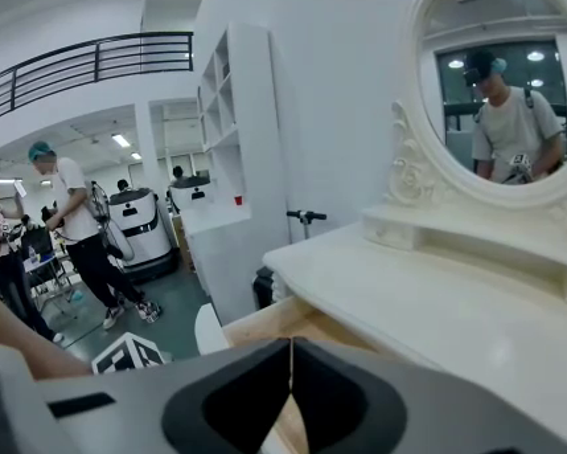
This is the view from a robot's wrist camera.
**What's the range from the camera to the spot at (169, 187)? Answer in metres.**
2.384

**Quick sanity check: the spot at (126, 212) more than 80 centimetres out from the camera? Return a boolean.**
true

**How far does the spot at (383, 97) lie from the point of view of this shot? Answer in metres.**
0.548

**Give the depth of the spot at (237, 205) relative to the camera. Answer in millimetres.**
1582

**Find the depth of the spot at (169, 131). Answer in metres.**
3.627

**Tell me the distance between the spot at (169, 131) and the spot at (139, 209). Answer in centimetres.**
246.9

